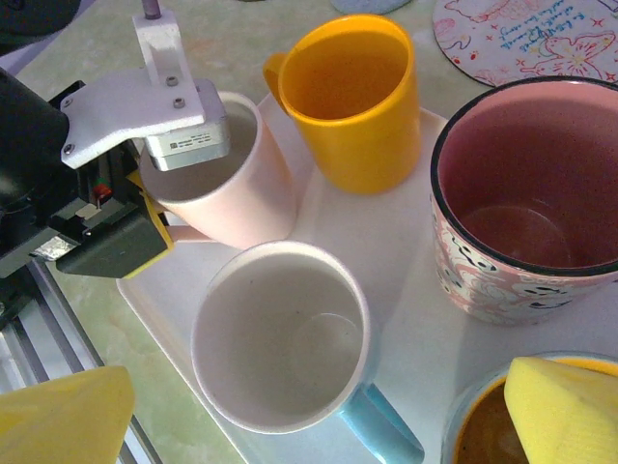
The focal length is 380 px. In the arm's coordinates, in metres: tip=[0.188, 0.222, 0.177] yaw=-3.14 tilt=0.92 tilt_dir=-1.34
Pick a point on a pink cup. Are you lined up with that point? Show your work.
Pink cup: at (242, 193)
Where the gripper would land if it went straight down: (368, 393)
Error right in the image ≈ -0.062 m
Error up in the image ≈ 0.105 m
Image right, in the arm's axes = (cos(yaw), sin(yaw)) = (cos(-3.14), sin(-3.14)) = (-1.000, -0.002)
Image up, in the arm's axes = (-sin(yaw), cos(yaw)) = (0.002, -1.000)
Move = error right × image right + error up × image up = -0.062 × (-1.000, -0.002) + 0.105 × (0.002, -1.000) = (0.062, -0.105) m
Goal = tip + move = (0.188, 0.222) + (0.062, -0.105) = (0.250, 0.117) m
Length of the move = √(0.062² + (-0.105)²) = 0.122 m
Lined up (within 0.02 m)? 0.122 ≥ 0.02, so no
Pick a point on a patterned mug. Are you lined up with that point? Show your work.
Patterned mug: at (526, 222)
Where the gripper would land if it went straight down: (368, 393)
Error right in the image ≈ 0.097 m
Error up in the image ≈ 0.101 m
Image right, in the arm's axes = (cos(yaw), sin(yaw)) = (cos(-3.14), sin(-3.14)) = (-1.000, -0.002)
Image up, in the arm's axes = (-sin(yaw), cos(yaw)) = (0.002, -1.000)
Move = error right × image right + error up × image up = 0.097 × (-1.000, -0.002) + 0.101 × (0.002, -1.000) = (-0.097, -0.101) m
Goal = tip + move = (0.188, 0.222) + (-0.097, -0.101) = (0.091, 0.121) m
Length of the move = √((-0.097)² + (-0.101)²) = 0.140 m
Lined up (within 0.02 m)? 0.140 ≥ 0.02, so no
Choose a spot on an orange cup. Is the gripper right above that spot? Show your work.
Orange cup: at (352, 97)
Where the gripper would land if it went straight down: (368, 393)
Error right in the image ≈ -0.004 m
Error up in the image ≈ 0.211 m
Image right, in the arm's axes = (cos(yaw), sin(yaw)) = (cos(-3.14), sin(-3.14)) = (-1.000, -0.002)
Image up, in the arm's axes = (-sin(yaw), cos(yaw)) = (0.002, -1.000)
Move = error right × image right + error up × image up = -0.004 × (-1.000, -0.002) + 0.211 × (0.002, -1.000) = (0.004, -0.211) m
Goal = tip + move = (0.188, 0.222) + (0.004, -0.211) = (0.192, 0.011) m
Length of the move = √(0.004² + (-0.211)²) = 0.211 m
Lined up (within 0.02 m)? 0.211 ≥ 0.02, so no
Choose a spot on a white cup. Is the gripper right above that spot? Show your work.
White cup: at (280, 333)
Where the gripper would land if it went straight down: (368, 393)
Error right in the image ≈ -0.066 m
Error up in the image ≈ 0.041 m
Image right, in the arm's axes = (cos(yaw), sin(yaw)) = (cos(-3.14), sin(-3.14)) = (-1.000, -0.002)
Image up, in the arm's axes = (-sin(yaw), cos(yaw)) = (0.002, -1.000)
Move = error right × image right + error up × image up = -0.066 × (-1.000, -0.002) + 0.041 × (0.002, -1.000) = (0.066, -0.041) m
Goal = tip + move = (0.188, 0.222) + (0.066, -0.041) = (0.254, 0.181) m
Length of the move = √(0.066² + (-0.041)²) = 0.078 m
Lined up (within 0.02 m)? 0.078 ≥ 0.02, so no
